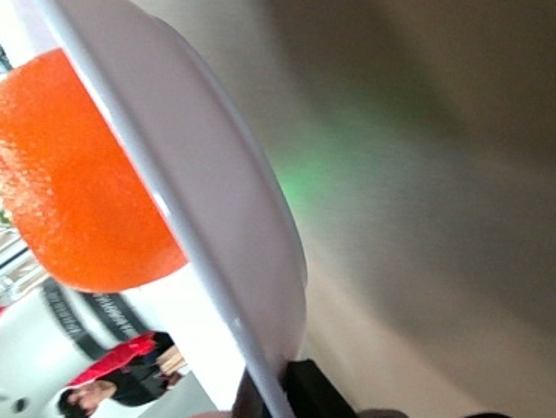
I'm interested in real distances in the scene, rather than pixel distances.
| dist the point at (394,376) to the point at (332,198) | 0.130 m |
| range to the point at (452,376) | 0.234 m |
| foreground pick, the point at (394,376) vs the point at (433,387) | The point at (433,387) |
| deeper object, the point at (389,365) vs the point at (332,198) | The point at (389,365) |
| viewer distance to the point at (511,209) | 0.135 m |
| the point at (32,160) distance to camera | 0.146 m |
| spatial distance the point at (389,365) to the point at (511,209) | 0.186 m |
